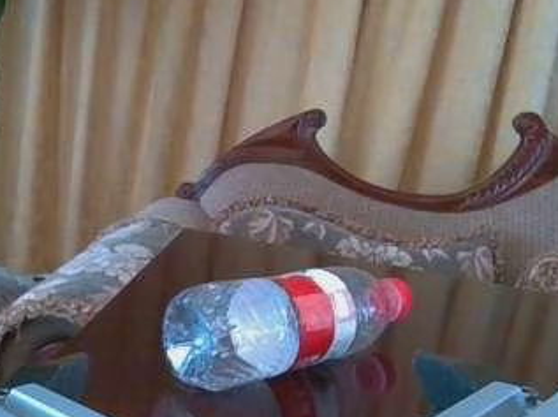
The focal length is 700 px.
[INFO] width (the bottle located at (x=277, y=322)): 60 mm.
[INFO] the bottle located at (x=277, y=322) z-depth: 418 mm.
